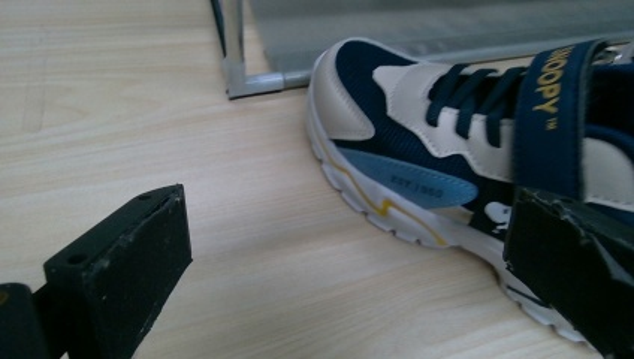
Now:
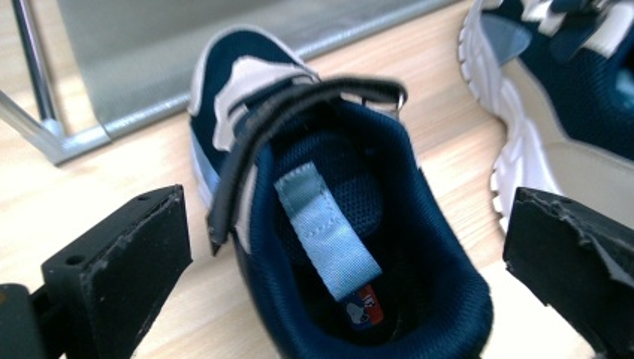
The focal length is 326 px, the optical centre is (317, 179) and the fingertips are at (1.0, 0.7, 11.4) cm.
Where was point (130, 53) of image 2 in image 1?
[303, 18]
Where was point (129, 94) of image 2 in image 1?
[303, 53]
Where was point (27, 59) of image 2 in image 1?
[214, 1]
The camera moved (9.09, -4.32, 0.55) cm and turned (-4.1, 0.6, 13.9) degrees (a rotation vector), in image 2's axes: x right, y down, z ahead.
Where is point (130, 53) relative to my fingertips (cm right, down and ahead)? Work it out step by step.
In image 1: (303, 18)
Lens distortion: small
Corrected for the turn = (303, 18) rotated by (4.1, -0.6, -13.9) degrees = (256, -3)
Parallax in x = 256 - 130 = 126 px
Pixels from centre = 256 - 317 = -61 px
Depth = (focal length * move right - pixels from centre * move ahead) / parallax = (326 * 9.09 - (-61) * 0.55) / 126 = (2963.34 - (-33.55)) / 126 = 2996.89 / 126 = 23.8 cm
Right of the camera ≈ -13.8 cm
Down from the camera ≈ -9.3 cm
From the fingertips = (right, down, depth) - fingertips = (-13.8, -9.3, 23.8) - (1.0, 0.7, 11.4) = (-14.8, -10.0, 12.4) cm
Between the fingers? no
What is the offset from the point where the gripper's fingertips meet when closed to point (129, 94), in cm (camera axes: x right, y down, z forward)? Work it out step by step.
In image 1: (303, 53)
Lens distortion: small
Corrected for the turn = (303, 53) rotated by (4.1, -0.6, -13.9) degrees = (265, 33)
Parallax in x = 265 - 129 = 136 px
Pixels from centre = 265 - 317 = -52 px
Depth = (focal length * move right - pixels from centre * move ahead) / parallax = (326 * 9.09 - (-52) * 0.55) / 136 = (2963.34 - (-28.6)) / 136 = 2991.94 / 136 = 22.0 cm
Right of the camera = (x - centre x) * depth / focal length = (129 - 317) * 22.0 / 326 = -12.7 cm
Down from the camera = (y - centre y) * depth / focal length = (94 - 179) * 22.0 / 326 = -5.7 cm
From the fingertips = (right, down, depth) - fingertips = (-12.7, -5.7, 22.0) - (1.0, 0.7, 11.4) = (-13.7, -6.4, 10.6) cm
Between the fingers? no
